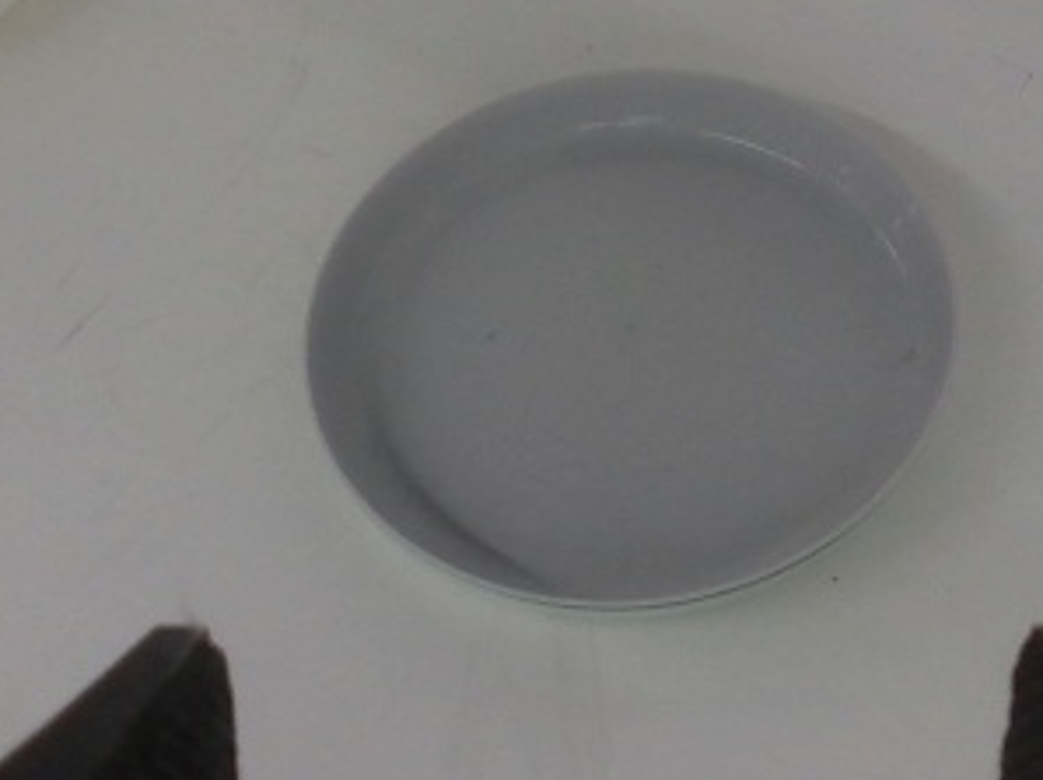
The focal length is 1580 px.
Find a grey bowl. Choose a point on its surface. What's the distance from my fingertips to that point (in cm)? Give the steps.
Where the fingertips would meet: pixel (610, 745), depth ~ 11.9 cm
Grey bowl: pixel (631, 313), depth ~ 45.6 cm
Ahead = object depth - fingertip depth = 45.6 - 11.9 = 33.7 cm
Right of the fingertips ~ 2.7 cm
Down from the fingertips ~ -3.4 cm
Distance = sqrt(ahead**2 + right**2 + down**2) = sqrt(33.7**2 + 2.7**2 + (-3.4)**2) = 34.0 cm
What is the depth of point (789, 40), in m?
0.519
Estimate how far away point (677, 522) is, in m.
0.414
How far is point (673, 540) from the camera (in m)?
0.412
